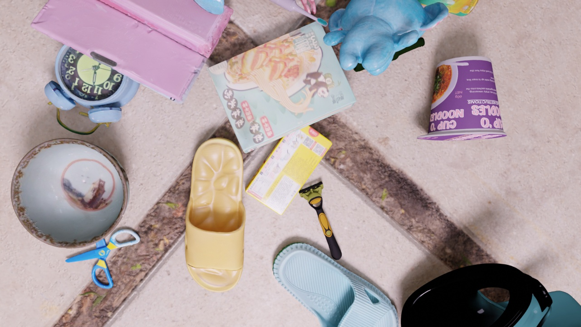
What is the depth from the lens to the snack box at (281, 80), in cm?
65.8
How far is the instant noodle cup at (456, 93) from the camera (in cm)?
67.5
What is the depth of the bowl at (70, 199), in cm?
63.5
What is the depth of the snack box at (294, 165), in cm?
69.9
